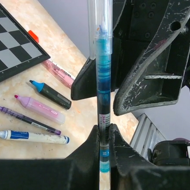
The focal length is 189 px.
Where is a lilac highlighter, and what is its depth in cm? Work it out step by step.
Pixel: (40, 108)
Edge pixels: (14, 96), (64, 120)
Span in pixels = sqrt((64 - 14)^2 + (120 - 96)^2) = 55 px
Actual span: about 10.2 cm
Distance from the camera = focal length * actual span / span in pixels = 189 * 10.2 / 55 = 35.1 cm
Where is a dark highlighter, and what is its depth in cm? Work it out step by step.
Pixel: (51, 95)
Edge pixels: (30, 80), (70, 107)
Span in pixels = sqrt((70 - 30)^2 + (107 - 80)^2) = 48 px
Actual span: about 9.9 cm
Distance from the camera = focal length * actual span / span in pixels = 189 * 9.9 / 48 = 39.0 cm
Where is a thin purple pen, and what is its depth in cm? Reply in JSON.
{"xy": [28, 119], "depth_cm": 32.3}
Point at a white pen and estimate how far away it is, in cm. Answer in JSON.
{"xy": [29, 137], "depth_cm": 30.1}
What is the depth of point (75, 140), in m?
0.387
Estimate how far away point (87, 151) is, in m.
0.091
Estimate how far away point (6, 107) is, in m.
0.314
